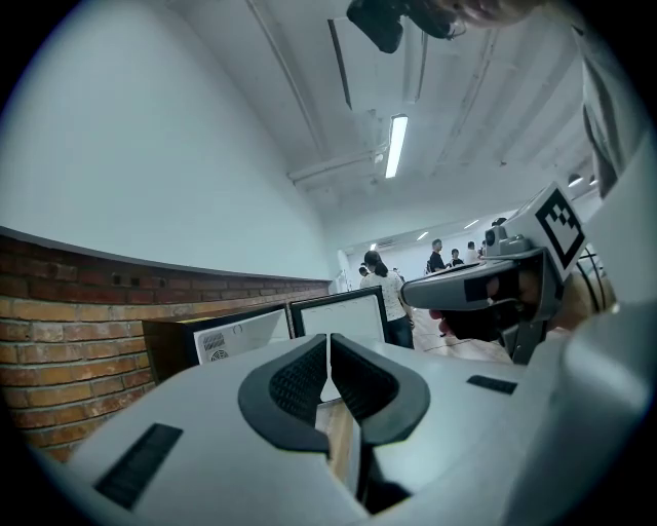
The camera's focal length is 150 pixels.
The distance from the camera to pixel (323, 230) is 344 centimeters.
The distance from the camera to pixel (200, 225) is 56 centimeters.
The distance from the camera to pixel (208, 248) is 60 centimeters.
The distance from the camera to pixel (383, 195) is 318 centimeters.
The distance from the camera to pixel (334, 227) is 341 centimeters.
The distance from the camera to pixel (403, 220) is 313 centimeters.
